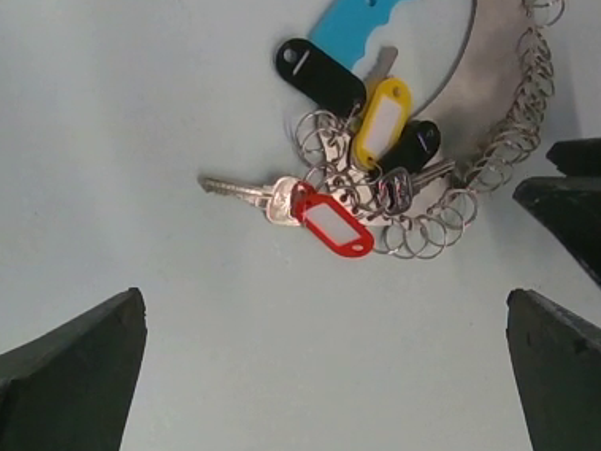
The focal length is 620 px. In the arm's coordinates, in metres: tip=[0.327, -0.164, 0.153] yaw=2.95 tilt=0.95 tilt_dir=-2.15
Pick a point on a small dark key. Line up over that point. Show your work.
Small dark key: pixel (305, 67)
Spot straight below the gripper: (179, 264)
Gap right in the image ≈ 0.059 m
Gap up in the image ≈ 0.091 m
Image right, in the arm's axes = (cos(yaw), sin(yaw)) = (cos(2.95), sin(2.95)) = (-0.982, 0.190)
Image up, in the arm's axes = (-sin(yaw), cos(yaw)) = (-0.190, -0.982)
Move = gap right × image right + gap up × image up = 0.059 × (-0.982, 0.190) + 0.091 × (-0.190, -0.982) = (-0.075, -0.078) m
Goal = tip + move = (0.327, -0.164) + (-0.075, -0.078) = (0.252, -0.242) m
Length of the move = √((-0.075)² + (-0.078)²) = 0.108 m
Lined up before moving (within 0.02 m)? 0.108 ≥ 0.02, so no
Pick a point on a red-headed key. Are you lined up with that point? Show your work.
Red-headed key: pixel (319, 212)
Spot straight below the gripper: (179, 264)
Gap right in the image ≈ 0.068 m
Gap up in the image ≈ 0.022 m
Image right, in the arm's axes = (cos(yaw), sin(yaw)) = (cos(2.95), sin(2.95)) = (-0.982, 0.190)
Image up, in the arm's axes = (-sin(yaw), cos(yaw)) = (-0.190, -0.982)
Move = gap right × image right + gap up × image up = 0.068 × (-0.982, 0.190) + 0.022 × (-0.190, -0.982) = (-0.071, -0.009) m
Goal = tip + move = (0.327, -0.164) + (-0.071, -0.009) = (0.256, -0.173) m
Length of the move = √((-0.071)² + (-0.009)²) = 0.072 m
Lined up (within 0.02 m)? 0.072 ≥ 0.02, so no
